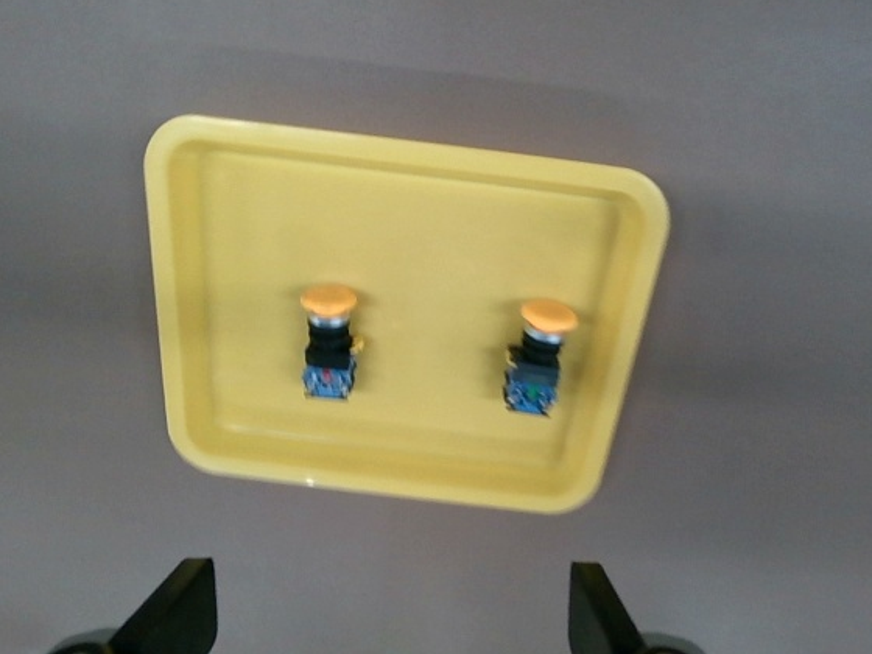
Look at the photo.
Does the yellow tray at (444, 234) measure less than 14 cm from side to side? No
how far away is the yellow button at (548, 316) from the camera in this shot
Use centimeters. 41.3 cm
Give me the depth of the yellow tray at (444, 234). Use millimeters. 417 mm
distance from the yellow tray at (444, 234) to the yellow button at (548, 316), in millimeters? 91 mm
